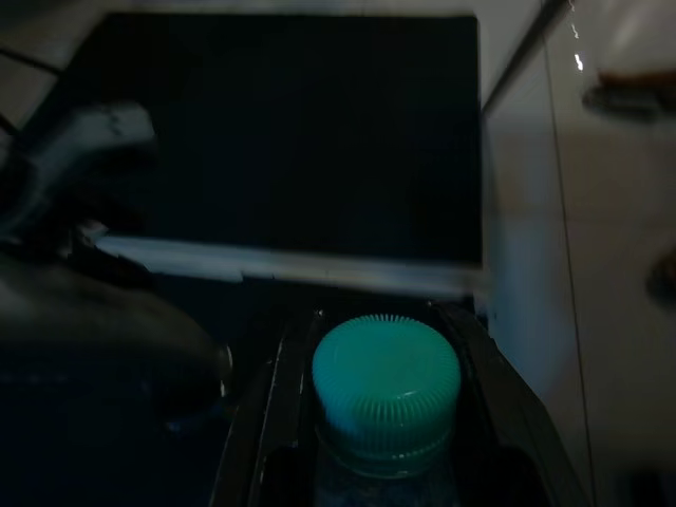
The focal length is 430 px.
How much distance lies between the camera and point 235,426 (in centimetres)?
6.9

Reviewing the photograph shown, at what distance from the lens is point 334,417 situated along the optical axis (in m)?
0.073

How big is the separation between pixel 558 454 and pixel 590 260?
95.8 cm

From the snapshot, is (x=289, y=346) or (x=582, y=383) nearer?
(x=289, y=346)

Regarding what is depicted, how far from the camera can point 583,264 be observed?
88.4cm

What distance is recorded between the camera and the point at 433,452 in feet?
0.242

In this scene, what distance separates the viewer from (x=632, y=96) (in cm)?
90.0

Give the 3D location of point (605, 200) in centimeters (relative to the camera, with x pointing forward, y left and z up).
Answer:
(93.4, -58.8, 10.6)

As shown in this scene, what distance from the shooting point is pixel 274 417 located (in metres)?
0.069

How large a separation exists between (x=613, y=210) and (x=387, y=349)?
103.2 cm

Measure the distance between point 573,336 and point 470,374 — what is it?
88.1 centimetres

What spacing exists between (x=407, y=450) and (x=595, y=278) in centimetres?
95.1

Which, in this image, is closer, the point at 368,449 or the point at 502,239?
the point at 368,449

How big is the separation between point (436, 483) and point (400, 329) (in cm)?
2.8

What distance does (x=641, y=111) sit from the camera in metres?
0.926

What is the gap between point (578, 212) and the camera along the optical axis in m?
0.930

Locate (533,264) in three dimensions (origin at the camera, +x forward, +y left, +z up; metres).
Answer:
(0.894, -0.411, -0.034)

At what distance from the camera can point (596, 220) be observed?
918mm

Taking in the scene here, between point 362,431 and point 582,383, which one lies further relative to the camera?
point 582,383

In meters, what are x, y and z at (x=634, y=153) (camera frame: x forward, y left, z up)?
(0.969, -0.676, 0.216)
